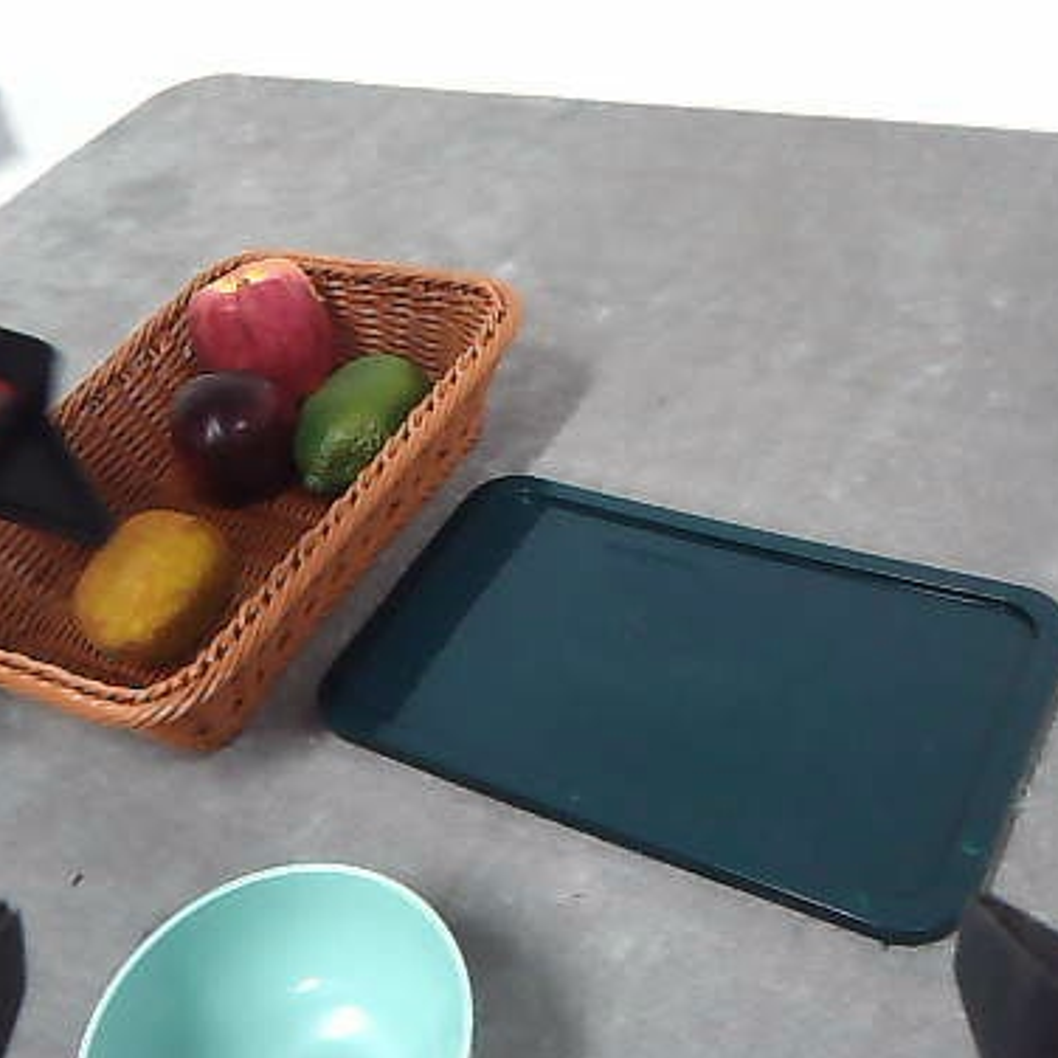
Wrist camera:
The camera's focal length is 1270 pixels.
How far should the jaws open to grab the dark purple fruit at (232, 426)? Use a full sentence.
The span of the dark purple fruit at (232, 426) from edge to edge is 5.4 cm.
Can you tell how far the red apple is from the camera? Use a full sentence.
The camera is separated from the red apple by 60.9 cm.
Which one is closer to the lens, the flat dark tray or the green fruit at (358, 420), in this image? Use a full sentence.
Of the flat dark tray and the green fruit at (358, 420), the shallower in depth is the flat dark tray.
What depth would a depth sensor at the camera report for the dark purple fruit at (232, 426)? Use a full sentence.
Measured from the camera, the dark purple fruit at (232, 426) is 57.6 cm away.
